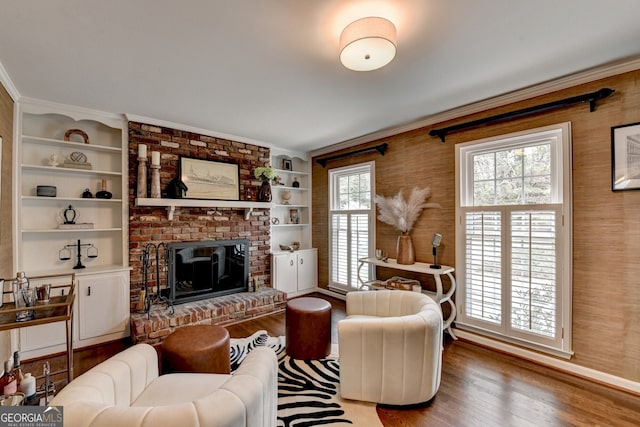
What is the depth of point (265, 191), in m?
4.258
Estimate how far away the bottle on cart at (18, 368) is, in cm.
158.4
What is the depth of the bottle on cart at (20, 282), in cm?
191.2
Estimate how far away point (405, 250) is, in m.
3.395
